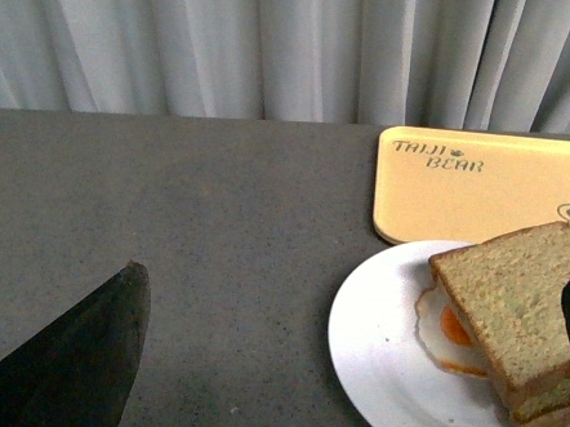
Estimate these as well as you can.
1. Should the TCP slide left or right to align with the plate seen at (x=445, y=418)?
right
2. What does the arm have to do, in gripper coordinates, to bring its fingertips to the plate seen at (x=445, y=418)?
right 8.2 centimetres / down 23.6 centimetres / forward 13.1 centimetres
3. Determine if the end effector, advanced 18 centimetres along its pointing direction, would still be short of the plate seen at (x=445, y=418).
no
